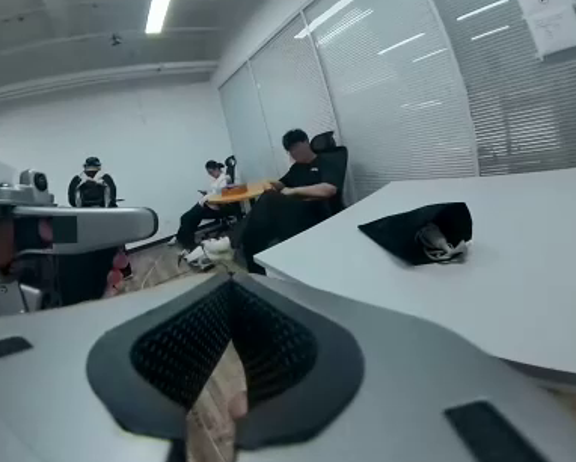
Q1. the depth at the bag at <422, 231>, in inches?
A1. Depth: 22.3 in.

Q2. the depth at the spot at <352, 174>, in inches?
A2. Depth: 77.9 in.

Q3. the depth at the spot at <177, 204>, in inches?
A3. Depth: 121.7 in.

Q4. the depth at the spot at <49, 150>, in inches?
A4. Depth: 73.7 in.

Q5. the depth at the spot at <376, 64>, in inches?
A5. Depth: 53.0 in.

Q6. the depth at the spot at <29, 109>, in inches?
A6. Depth: 60.7 in.

